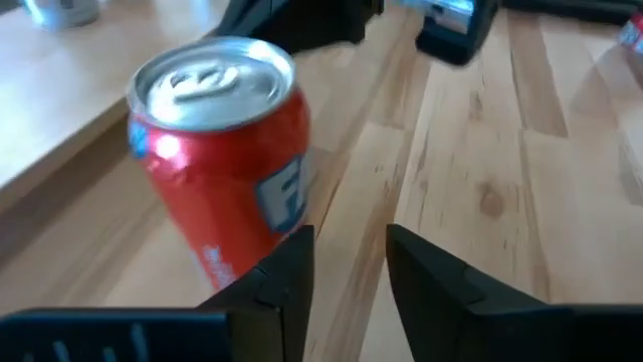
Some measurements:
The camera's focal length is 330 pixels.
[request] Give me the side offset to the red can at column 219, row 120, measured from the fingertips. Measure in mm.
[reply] 39mm left
